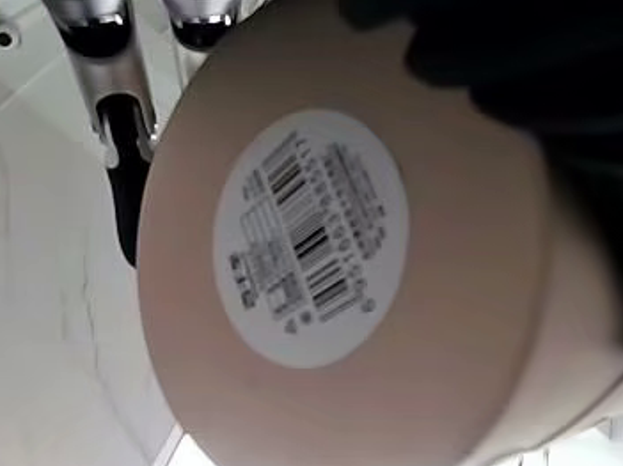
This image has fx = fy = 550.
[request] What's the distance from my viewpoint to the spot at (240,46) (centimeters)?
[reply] approx. 9.0 cm
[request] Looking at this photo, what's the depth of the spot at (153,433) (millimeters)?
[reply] approx. 1324 mm
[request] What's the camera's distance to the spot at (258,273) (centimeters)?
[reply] approx. 8.4 cm
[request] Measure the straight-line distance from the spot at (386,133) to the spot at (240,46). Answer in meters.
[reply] approx. 0.032 m
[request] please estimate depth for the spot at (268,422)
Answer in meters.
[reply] approx. 0.084 m
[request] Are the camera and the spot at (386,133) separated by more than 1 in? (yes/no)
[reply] yes
